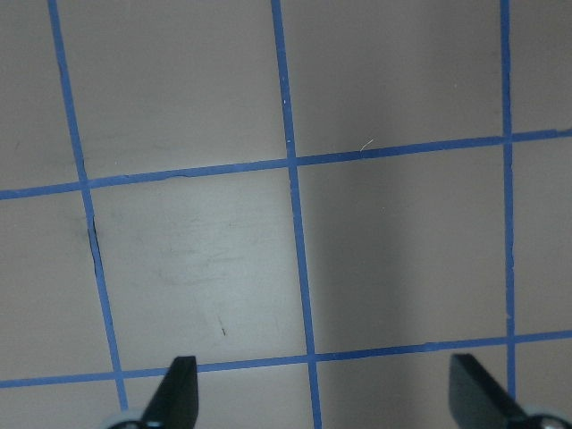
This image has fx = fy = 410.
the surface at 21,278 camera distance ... 0.496 meters
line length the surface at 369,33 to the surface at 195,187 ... 0.257 meters
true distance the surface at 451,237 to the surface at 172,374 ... 0.416 meters
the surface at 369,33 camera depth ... 0.446 meters
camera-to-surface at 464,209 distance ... 0.474 meters
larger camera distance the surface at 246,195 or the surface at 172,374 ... The surface at 246,195
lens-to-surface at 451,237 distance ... 0.479 meters
